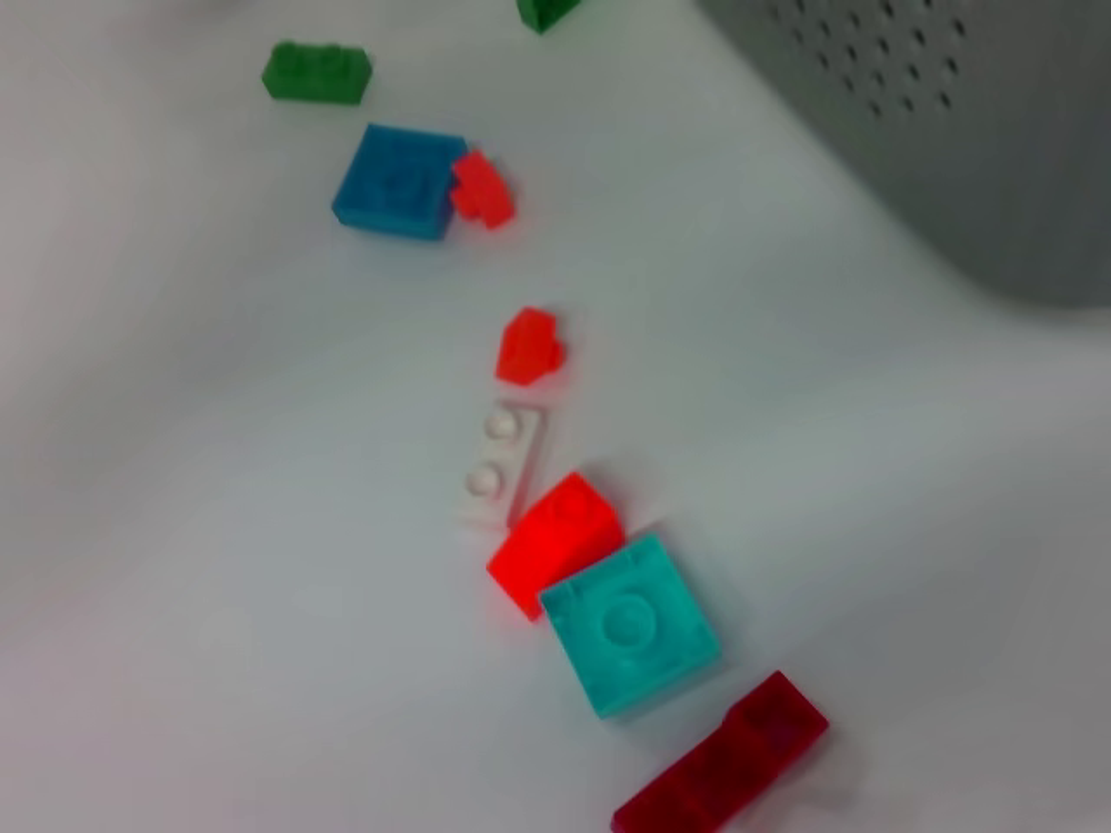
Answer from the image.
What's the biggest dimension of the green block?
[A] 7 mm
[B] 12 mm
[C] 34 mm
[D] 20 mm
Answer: C
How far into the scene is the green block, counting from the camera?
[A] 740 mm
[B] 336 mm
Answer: B
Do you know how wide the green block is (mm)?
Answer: 18 mm.
